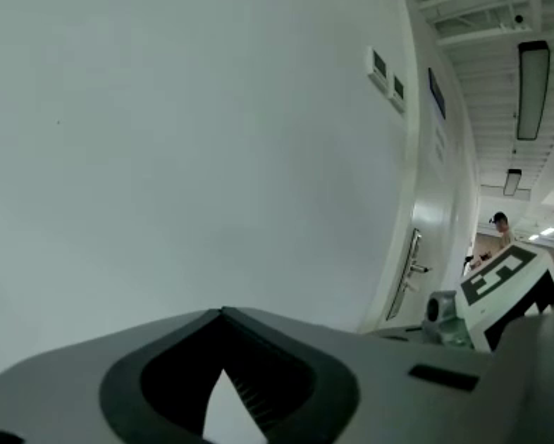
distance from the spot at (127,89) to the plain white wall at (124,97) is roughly 1.0cm
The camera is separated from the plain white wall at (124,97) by 15.5cm.
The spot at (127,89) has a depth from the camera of 15.4cm.
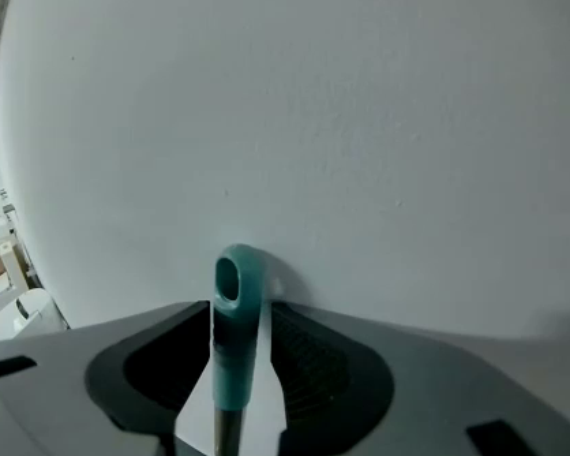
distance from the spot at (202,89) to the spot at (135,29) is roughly 7.0cm
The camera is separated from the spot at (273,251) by 9.4cm.
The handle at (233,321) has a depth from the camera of 10.1cm.
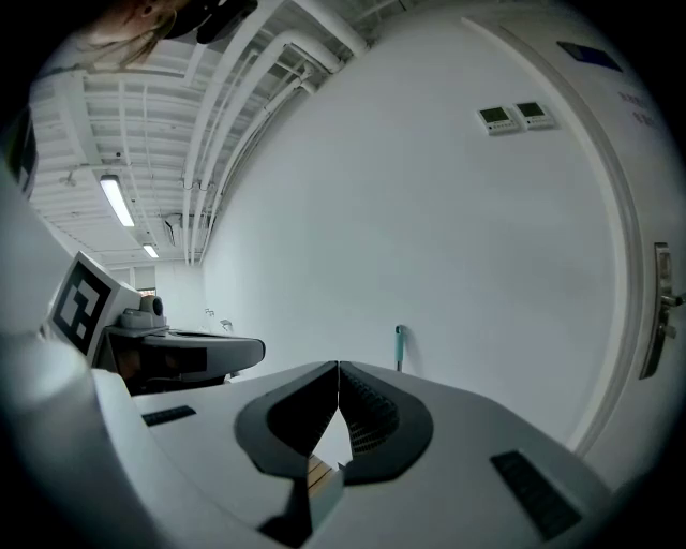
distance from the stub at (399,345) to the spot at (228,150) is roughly 218.4cm
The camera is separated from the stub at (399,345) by 42.5cm.
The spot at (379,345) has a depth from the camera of 48.4cm.
